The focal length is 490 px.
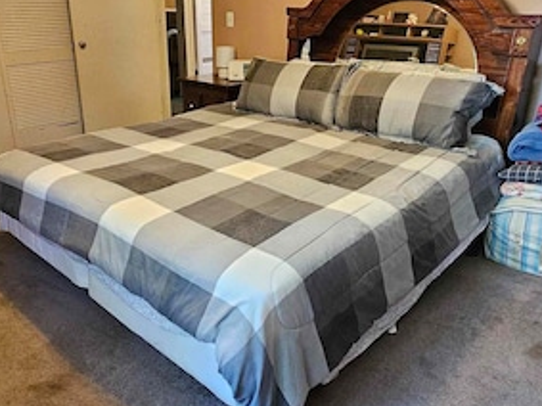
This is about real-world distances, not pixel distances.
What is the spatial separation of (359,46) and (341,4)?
0.30 metres

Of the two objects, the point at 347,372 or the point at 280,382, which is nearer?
the point at 280,382

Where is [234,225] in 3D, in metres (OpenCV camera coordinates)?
(-0.13, 0.07, 1.61)

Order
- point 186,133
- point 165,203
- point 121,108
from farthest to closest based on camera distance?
point 121,108
point 186,133
point 165,203

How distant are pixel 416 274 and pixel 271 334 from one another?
31.2 inches

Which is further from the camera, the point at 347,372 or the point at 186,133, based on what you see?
the point at 186,133

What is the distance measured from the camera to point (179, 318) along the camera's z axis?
4.82 ft

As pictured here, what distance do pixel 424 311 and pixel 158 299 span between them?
123 centimetres

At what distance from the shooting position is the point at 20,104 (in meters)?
4.00

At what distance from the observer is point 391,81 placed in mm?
2631

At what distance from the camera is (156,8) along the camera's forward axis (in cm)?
453

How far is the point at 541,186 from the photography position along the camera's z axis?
235 centimetres

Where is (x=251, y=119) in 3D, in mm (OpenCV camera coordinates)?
(-131, -499, 2926)

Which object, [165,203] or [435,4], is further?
[435,4]

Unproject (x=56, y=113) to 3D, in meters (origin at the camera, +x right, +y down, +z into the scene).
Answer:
(-1.95, -0.80, 4.27)

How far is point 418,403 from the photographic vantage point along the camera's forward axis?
1.71 metres

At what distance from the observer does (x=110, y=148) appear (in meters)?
2.33

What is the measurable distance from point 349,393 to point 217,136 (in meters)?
1.43

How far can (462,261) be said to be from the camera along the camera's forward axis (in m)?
2.61

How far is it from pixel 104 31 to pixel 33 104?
91 cm

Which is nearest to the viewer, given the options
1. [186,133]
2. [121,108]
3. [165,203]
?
[165,203]

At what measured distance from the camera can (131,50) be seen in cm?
450

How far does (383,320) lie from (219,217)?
2.41 ft
